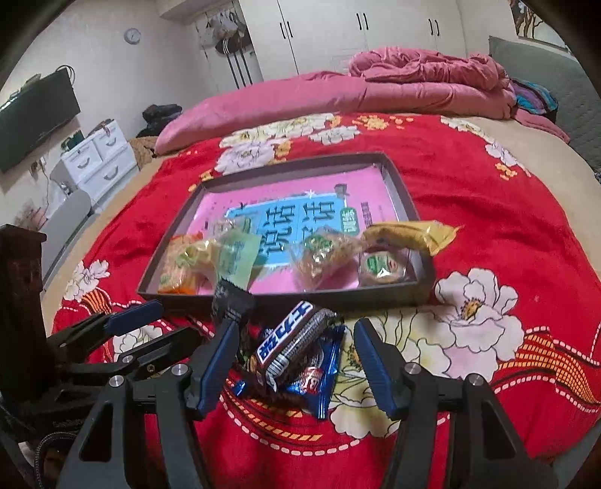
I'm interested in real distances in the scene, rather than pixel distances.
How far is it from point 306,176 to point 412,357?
283 mm

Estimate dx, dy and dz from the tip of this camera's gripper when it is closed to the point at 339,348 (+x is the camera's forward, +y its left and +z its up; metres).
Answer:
(0.036, -0.031, -0.028)

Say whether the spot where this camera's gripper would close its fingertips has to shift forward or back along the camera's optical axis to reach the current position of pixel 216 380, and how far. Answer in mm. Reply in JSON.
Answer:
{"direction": "back", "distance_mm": 50}

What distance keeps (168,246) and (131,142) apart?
1.705 meters

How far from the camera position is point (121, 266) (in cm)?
32.2

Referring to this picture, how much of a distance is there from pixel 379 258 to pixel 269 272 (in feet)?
0.360

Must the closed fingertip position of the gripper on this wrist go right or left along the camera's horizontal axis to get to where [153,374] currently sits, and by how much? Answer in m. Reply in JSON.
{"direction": "left", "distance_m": 0.080}

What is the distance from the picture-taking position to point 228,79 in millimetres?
2374

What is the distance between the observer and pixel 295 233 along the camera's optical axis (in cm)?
26.1

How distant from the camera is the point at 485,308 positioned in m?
0.143

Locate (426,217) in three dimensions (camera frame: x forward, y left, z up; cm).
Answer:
(23.3, -14.8, 5.3)

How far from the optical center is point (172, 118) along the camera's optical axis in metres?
1.612

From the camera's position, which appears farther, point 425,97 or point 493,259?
point 425,97

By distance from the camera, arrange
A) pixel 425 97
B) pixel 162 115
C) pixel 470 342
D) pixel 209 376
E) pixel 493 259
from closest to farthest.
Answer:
pixel 209 376, pixel 470 342, pixel 493 259, pixel 425 97, pixel 162 115

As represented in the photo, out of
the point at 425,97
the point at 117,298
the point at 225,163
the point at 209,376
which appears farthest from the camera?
the point at 425,97

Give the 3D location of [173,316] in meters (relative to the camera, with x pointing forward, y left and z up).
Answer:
(0.221, 0.135, -0.057)

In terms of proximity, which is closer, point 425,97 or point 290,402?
point 290,402

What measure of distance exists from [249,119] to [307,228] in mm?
513

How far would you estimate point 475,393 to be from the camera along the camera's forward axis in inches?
2.12

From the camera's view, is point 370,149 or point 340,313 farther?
point 370,149

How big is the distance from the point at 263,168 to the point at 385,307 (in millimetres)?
274

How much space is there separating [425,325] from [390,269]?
5.4cm

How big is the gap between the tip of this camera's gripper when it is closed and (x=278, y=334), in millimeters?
29

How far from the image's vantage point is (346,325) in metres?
0.177

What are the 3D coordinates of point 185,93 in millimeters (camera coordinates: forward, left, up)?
(2009, 1380, 2082)

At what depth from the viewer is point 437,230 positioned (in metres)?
0.141

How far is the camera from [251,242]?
0.240 metres
